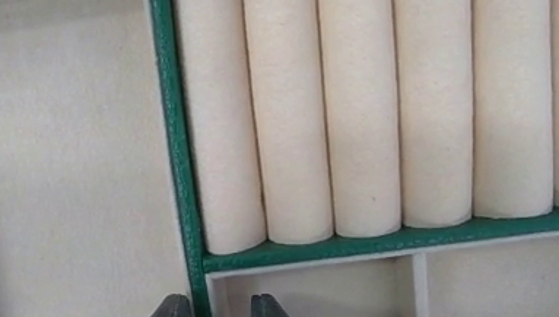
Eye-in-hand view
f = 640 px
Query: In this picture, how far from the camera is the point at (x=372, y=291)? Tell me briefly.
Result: The point at (x=372, y=291) is at a depth of 16.0 cm.
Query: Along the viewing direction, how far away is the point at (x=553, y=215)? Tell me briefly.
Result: The depth at the point at (x=553, y=215) is 13.9 cm.
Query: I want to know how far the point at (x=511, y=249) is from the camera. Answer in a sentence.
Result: Looking through the camera, the point at (x=511, y=249) is about 16.1 cm away.
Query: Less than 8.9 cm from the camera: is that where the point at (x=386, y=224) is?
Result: No.
